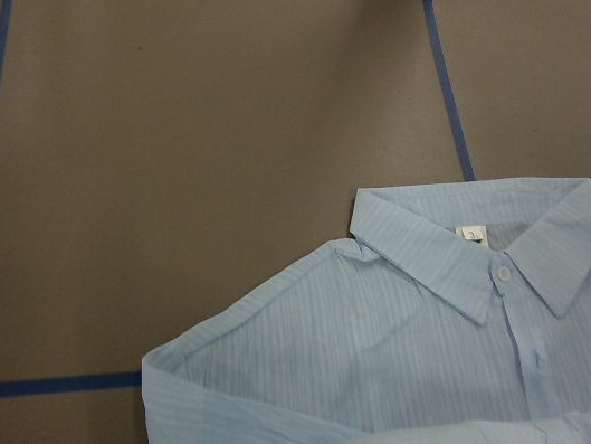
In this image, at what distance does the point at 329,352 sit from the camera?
37.5 cm

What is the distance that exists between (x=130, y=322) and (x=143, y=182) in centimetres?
11.5

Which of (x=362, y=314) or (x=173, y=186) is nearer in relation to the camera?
(x=362, y=314)

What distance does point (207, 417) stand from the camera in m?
0.348

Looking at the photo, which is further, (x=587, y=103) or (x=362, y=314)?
(x=587, y=103)

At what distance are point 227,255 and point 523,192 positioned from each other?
0.260 m

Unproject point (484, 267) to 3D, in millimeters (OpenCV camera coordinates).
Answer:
(151, 37, 414)

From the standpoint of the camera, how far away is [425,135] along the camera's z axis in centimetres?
46.7

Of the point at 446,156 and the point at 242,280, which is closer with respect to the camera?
the point at 242,280

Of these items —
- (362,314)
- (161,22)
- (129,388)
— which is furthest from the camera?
(161,22)

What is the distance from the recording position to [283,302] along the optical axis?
39.2cm

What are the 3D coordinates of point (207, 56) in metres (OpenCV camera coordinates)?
(-0.081, -0.151, 0.480)

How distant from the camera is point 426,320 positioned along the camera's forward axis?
0.391m

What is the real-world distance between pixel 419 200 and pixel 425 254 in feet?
0.159

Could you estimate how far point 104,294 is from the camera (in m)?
0.385

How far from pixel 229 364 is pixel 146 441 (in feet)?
0.241

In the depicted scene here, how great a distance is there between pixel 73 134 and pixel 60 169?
3.3 centimetres

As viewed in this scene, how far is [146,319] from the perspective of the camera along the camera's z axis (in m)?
0.381

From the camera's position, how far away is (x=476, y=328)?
393 millimetres

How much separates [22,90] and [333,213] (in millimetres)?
286

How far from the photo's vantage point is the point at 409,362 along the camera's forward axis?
377 mm

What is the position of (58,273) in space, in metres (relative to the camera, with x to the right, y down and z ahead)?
(-0.177, 0.038, 0.388)

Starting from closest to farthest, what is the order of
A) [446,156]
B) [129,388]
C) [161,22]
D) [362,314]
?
1. [129,388]
2. [362,314]
3. [446,156]
4. [161,22]
